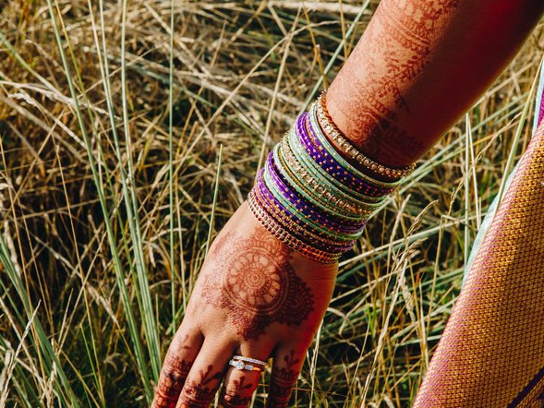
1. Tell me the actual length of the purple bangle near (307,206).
Roughly 2.6 inches at its longest.
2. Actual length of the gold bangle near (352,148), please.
2.5 inches end to end.
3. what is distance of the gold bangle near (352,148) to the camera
Looks like 26.6 inches.
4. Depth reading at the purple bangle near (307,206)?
27.3 inches.
